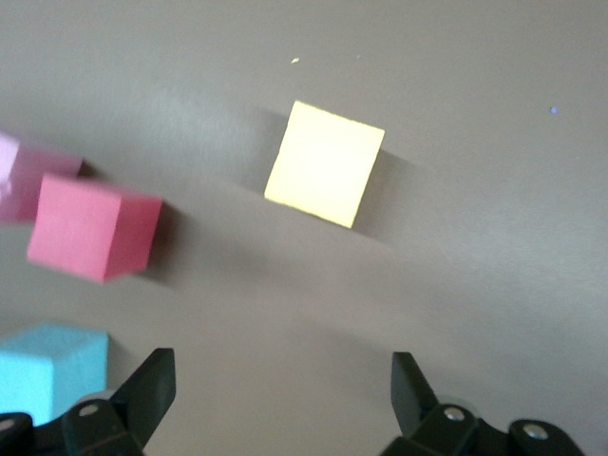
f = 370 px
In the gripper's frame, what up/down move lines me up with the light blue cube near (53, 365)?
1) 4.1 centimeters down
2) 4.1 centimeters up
1
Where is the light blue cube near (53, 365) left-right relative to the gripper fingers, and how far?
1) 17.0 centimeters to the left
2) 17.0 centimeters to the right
1
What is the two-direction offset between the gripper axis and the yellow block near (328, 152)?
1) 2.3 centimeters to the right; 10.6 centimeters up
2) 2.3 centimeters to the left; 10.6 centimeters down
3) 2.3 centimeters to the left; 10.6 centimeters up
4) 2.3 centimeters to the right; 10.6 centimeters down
1
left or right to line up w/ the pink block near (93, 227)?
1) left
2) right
1
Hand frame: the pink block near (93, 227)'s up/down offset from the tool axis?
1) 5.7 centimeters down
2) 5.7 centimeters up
2
